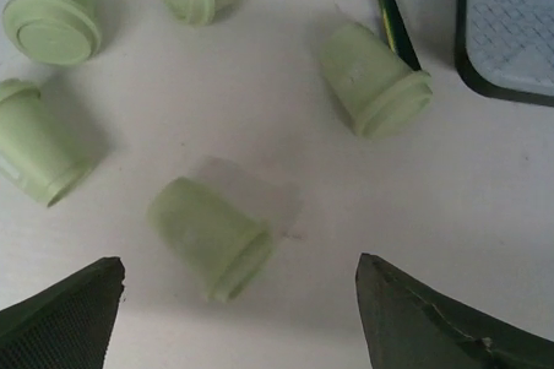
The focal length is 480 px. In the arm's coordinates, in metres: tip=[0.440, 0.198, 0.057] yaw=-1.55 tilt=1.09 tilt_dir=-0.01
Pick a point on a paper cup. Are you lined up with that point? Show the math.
Paper cup: pixel (6, 126)
Going straight down, the gripper lands at: (220, 276)
Offset right in the image ≈ -0.074 m
Offset up in the image ≈ 0.051 m
Image right, in the arm's axes = (cos(yaw), sin(yaw)) = (cos(-1.55), sin(-1.55)) = (0.021, -1.000)
Image up, in the arm's axes = (-sin(yaw), cos(yaw)) = (1.000, 0.021)
Move = offset right × image right + offset up × image up = -0.074 × (0.021, -1.000) + 0.051 × (1.000, 0.021) = (0.049, 0.075) m
Goal = tip + move = (0.440, 0.198) + (0.049, 0.075) = (0.489, 0.273) m
Distance to move = √(0.049² + 0.075²) = 0.090 m
Lined up (within 0.02 m)? 0.090 ≥ 0.02, so no
